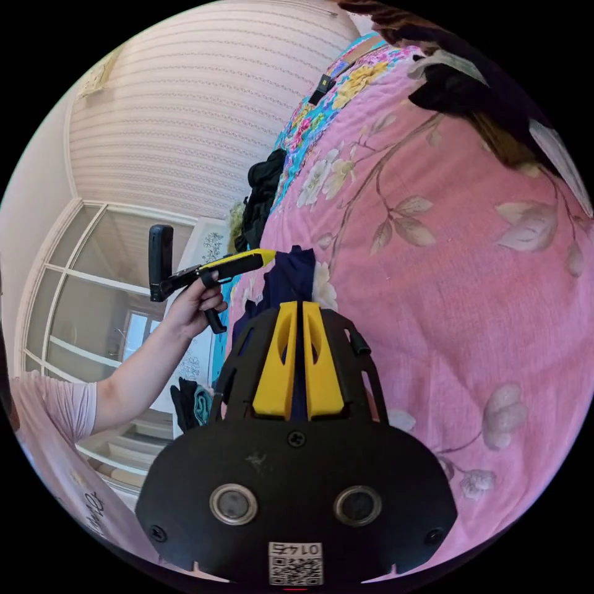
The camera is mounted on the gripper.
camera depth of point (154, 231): 7.1 in.
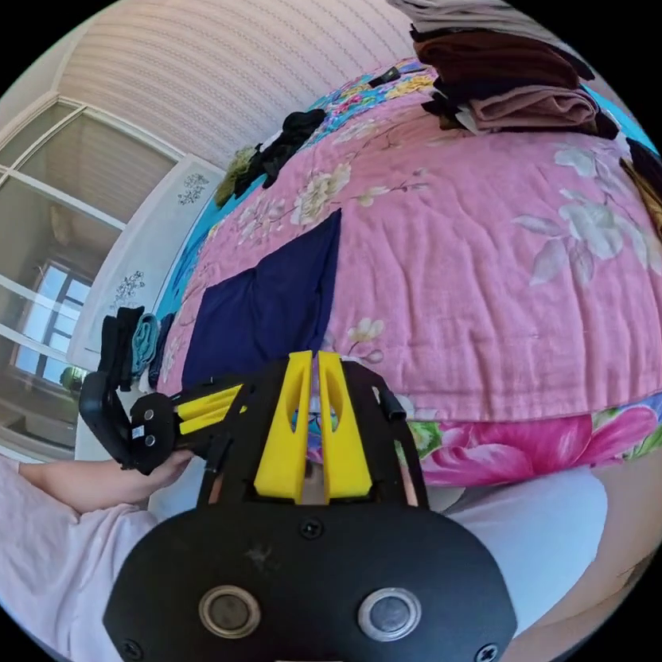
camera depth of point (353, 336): 8.9 in.
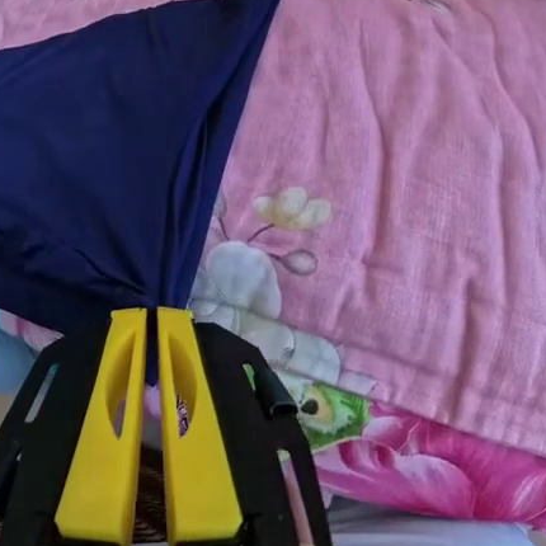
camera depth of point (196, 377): 3.3 in.
